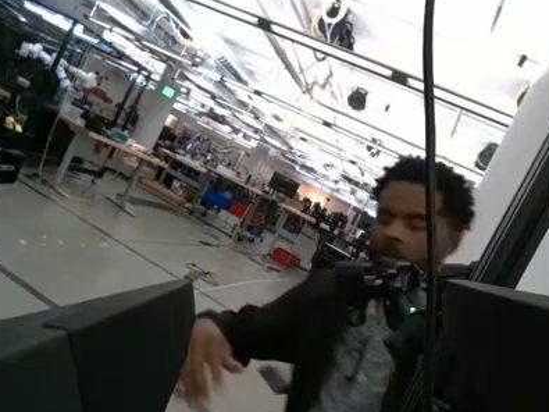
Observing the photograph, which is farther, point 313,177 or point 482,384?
point 313,177

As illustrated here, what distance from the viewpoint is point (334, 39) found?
494.2cm

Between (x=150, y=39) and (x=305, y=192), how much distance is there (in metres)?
2.491

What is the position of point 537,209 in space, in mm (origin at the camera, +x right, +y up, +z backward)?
(316, -4, -532)

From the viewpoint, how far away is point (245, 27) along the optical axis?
519.3cm

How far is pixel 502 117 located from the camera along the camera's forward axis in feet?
15.039

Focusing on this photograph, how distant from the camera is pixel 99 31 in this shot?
16.298 feet

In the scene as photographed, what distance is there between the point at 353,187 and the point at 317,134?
0.726 meters

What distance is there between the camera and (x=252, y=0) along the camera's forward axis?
5.028m

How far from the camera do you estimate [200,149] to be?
5.413m

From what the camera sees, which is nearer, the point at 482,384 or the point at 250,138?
the point at 482,384

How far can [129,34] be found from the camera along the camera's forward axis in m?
5.170

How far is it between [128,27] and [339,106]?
2.534 meters

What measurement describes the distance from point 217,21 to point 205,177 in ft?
5.848

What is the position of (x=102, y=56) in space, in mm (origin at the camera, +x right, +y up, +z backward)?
(-1836, 1588, -4884)

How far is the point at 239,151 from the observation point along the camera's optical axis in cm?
537.4

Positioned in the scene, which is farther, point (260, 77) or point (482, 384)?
point (260, 77)

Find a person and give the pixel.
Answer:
[375, 318]
